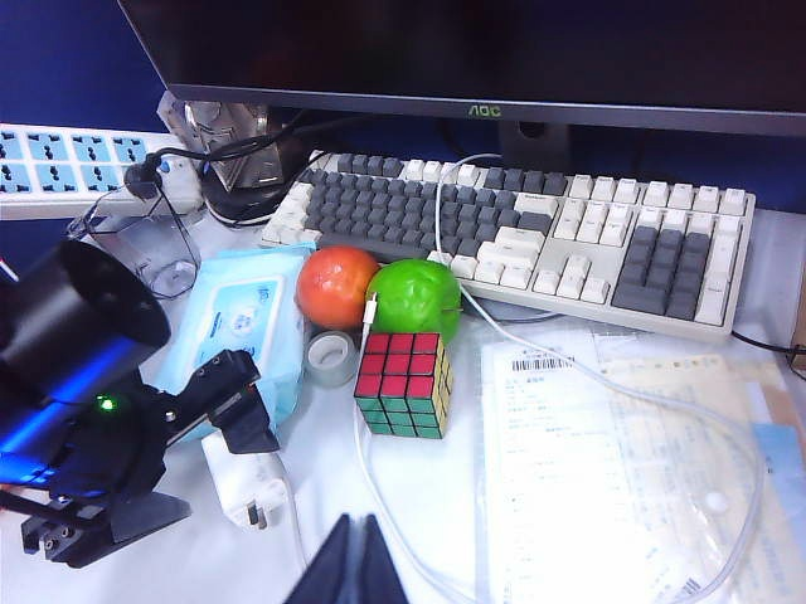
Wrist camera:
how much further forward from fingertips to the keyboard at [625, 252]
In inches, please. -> 14.2
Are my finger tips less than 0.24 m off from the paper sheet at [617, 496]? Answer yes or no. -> no
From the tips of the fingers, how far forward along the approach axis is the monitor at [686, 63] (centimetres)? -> 29.1
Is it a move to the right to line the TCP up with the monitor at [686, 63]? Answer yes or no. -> yes
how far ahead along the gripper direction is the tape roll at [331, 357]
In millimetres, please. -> 335
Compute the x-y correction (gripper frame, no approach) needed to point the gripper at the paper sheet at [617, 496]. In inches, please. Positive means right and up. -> (5.4, -8.6)
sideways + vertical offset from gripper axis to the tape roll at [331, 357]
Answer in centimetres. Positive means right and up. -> (-6.7, -22.2)
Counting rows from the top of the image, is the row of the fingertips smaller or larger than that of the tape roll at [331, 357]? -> larger
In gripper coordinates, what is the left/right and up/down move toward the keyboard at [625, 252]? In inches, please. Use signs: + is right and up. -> (7.0, -5.1)
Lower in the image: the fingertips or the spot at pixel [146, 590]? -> the spot at pixel [146, 590]
